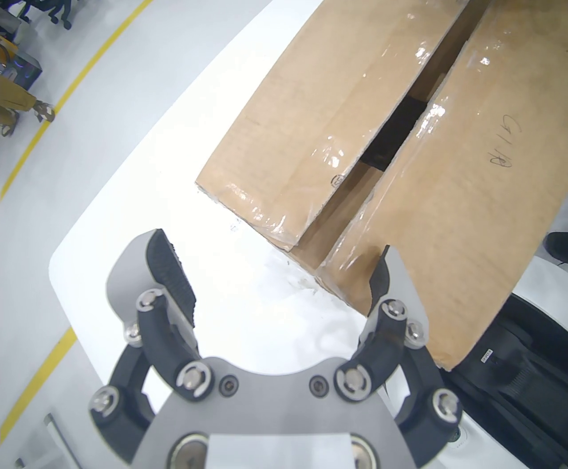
Which is nearer to us in this shot, the table @ [156, 177] or pixel [271, 296]? Answer: pixel [271, 296]
Is it the case that pixel [87, 223] lies farther from the camera than pixel [168, 367]? Return a boolean. Answer: True
Tell me how far it is between pixel [72, 95] and the table @ [156, 177]. (Unit: millimeters) Answer: 1909
